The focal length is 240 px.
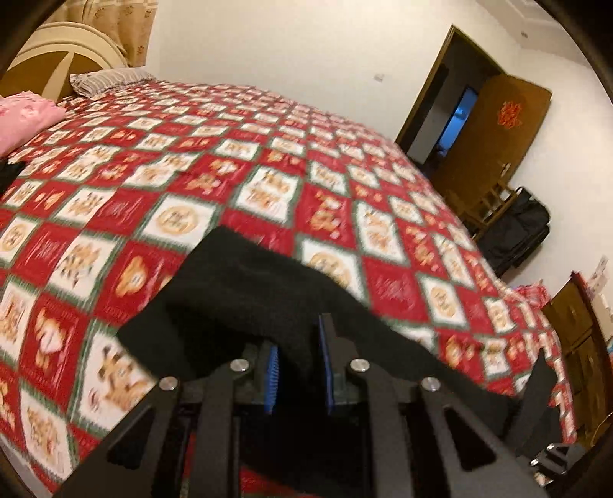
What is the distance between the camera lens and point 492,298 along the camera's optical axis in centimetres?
36.9

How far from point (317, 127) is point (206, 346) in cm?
82.7

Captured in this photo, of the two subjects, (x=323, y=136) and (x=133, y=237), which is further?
(x=323, y=136)

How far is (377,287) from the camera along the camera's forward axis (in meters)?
0.283

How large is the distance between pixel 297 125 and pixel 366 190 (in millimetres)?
402

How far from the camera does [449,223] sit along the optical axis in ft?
1.788

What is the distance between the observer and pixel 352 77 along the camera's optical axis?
157.0 centimetres

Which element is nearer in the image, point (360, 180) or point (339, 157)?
point (360, 180)

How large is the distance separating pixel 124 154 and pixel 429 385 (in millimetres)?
515

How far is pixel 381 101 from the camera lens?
5.672ft

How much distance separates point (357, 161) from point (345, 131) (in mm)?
317

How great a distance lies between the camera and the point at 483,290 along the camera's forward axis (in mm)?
376

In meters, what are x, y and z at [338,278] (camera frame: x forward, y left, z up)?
(0.270, -0.046, -0.020)

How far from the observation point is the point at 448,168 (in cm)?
218.6

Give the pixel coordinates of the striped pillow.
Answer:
(106, 78)

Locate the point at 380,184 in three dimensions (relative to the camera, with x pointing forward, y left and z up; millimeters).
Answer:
(532, -200, 191)

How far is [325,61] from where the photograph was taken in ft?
4.786

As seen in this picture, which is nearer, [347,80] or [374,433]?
[374,433]
